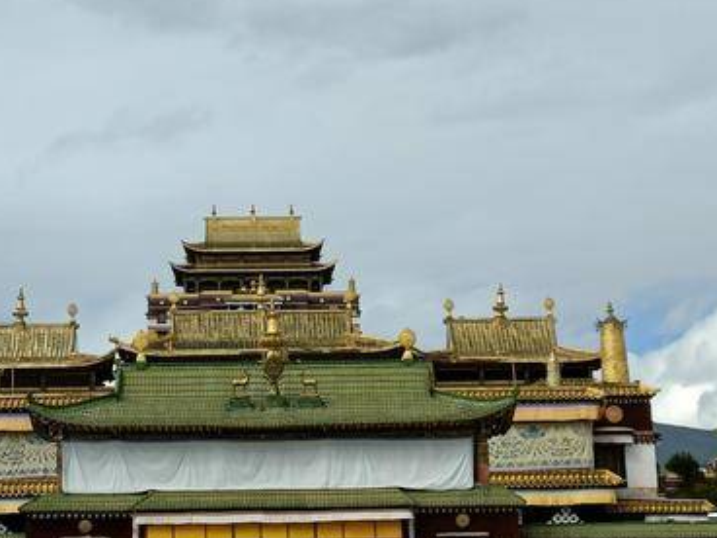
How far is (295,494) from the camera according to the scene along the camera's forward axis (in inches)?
1717

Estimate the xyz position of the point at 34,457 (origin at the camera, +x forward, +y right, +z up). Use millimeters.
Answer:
(59696, -13541, -7850)

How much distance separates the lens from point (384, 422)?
1743 inches

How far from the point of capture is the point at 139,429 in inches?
1731

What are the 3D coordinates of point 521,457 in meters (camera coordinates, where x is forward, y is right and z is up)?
(59.20, 6.68, -7.73)

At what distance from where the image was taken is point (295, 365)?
4775 centimetres

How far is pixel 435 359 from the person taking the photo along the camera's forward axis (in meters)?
66.0

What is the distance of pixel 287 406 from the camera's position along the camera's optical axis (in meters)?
45.4

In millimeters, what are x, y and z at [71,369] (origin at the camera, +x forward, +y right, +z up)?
(69097, -13915, -4866)

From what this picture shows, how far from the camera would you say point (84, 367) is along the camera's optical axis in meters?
69.1

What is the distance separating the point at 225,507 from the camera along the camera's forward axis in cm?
4242

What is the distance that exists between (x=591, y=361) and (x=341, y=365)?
76.4 feet

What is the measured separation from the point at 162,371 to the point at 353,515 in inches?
334

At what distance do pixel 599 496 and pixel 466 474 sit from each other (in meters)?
14.7

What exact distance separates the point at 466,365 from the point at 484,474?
2148 cm

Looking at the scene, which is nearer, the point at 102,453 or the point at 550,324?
the point at 102,453

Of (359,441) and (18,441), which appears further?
(18,441)

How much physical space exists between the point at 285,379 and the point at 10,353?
27176 mm

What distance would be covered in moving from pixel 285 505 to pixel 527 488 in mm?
17920

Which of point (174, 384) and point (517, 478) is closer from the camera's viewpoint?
point (174, 384)

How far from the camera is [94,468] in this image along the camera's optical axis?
44268 mm
